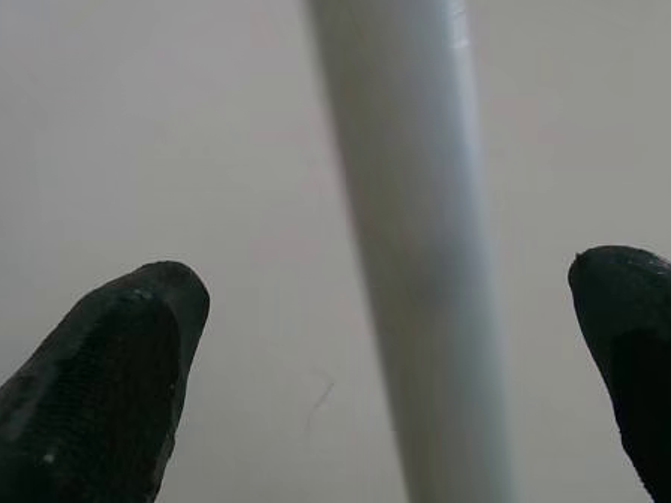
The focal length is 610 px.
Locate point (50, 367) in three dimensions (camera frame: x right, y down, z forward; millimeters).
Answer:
(-31, 13, 68)

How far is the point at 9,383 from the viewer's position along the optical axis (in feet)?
0.219

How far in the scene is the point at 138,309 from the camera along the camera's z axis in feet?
0.258

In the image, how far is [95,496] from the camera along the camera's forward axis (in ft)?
0.206

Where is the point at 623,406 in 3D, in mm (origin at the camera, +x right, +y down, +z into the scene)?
(37, 20, 79)

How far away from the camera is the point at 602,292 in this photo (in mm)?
83

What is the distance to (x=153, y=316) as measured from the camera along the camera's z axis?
0.080 m

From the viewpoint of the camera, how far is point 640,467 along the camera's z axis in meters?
0.077

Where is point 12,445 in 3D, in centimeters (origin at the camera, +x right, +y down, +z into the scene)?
(-3.1, 1.8, 6.0)

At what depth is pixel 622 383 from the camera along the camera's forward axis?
0.257ft

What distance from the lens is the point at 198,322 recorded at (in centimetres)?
9.5

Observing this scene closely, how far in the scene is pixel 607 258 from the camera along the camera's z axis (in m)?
0.086
